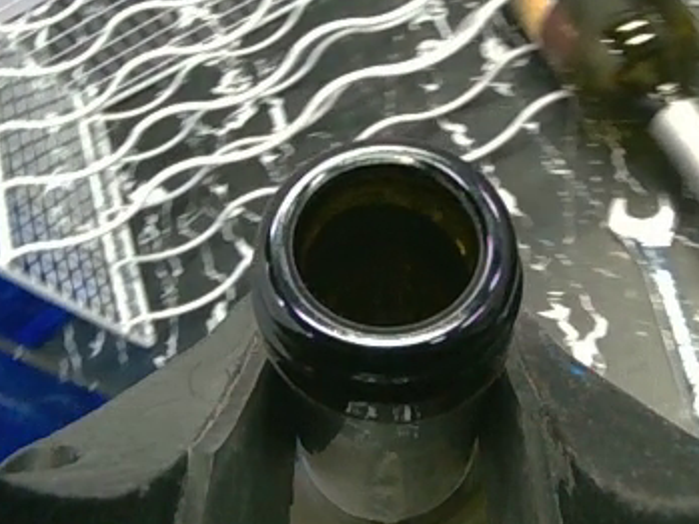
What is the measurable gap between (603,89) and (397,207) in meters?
0.358

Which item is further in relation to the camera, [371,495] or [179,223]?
[179,223]

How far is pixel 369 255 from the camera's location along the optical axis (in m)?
0.112

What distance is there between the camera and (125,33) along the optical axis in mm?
650

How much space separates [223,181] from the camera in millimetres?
560

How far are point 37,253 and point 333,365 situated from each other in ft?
1.311

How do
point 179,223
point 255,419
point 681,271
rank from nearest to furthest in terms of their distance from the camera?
point 255,419
point 681,271
point 179,223

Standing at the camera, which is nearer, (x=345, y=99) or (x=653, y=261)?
(x=653, y=261)

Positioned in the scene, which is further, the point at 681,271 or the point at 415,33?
the point at 415,33

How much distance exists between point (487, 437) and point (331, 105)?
17.57 inches

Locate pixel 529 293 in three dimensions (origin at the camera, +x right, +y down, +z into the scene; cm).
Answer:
(9.6, 1.6, 45.6)

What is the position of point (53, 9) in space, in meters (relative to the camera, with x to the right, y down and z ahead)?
(-0.237, -0.204, 0.695)

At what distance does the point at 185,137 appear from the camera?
58.6 centimetres

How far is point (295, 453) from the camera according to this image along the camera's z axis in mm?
130

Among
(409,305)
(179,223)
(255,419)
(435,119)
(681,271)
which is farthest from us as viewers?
(179,223)

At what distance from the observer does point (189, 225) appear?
55.5cm

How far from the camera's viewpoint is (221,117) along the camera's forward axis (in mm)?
582

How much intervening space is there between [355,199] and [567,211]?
384 millimetres

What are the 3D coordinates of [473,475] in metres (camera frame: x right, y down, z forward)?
(0.019, 0.033, 0.136)

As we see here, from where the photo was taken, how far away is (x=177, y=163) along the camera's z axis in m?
0.579

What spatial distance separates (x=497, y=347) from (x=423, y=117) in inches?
17.13

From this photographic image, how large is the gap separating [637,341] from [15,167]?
13.37 inches

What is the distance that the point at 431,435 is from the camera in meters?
0.105
